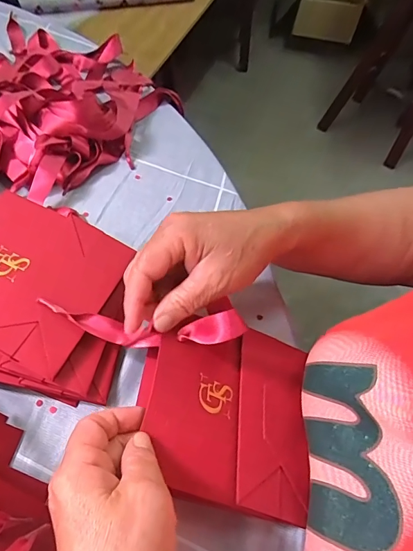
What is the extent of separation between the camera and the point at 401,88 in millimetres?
2245

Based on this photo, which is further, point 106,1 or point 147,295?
point 106,1

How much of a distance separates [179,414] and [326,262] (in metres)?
0.191

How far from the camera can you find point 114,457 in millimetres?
216

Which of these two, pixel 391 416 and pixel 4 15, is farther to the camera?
pixel 4 15

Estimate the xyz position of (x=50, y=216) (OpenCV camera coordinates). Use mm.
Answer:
(-146, -52, 349)

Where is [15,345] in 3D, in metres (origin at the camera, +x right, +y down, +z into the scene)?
(-0.144, 0.053, 0.268)

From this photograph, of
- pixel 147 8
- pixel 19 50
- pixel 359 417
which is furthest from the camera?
pixel 147 8

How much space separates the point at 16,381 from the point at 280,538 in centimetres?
22.0

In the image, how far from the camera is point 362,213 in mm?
356

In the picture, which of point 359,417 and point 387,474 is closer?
point 387,474

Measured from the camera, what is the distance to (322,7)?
2506mm

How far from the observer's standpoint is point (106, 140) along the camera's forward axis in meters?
0.454

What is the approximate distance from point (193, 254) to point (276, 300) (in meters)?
0.137

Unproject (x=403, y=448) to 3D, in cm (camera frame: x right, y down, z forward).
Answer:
(10.2, 9.4, 21.9)

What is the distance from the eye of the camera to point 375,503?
0.709ft

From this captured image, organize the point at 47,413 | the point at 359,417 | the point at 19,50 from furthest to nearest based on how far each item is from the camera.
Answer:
the point at 19,50, the point at 47,413, the point at 359,417

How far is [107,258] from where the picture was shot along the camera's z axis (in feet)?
1.092

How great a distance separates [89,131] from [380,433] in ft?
1.286

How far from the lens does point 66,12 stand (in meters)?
1.354

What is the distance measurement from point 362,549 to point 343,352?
0.384 feet

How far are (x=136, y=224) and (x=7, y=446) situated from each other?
24.8cm

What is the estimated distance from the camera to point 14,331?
0.273 metres
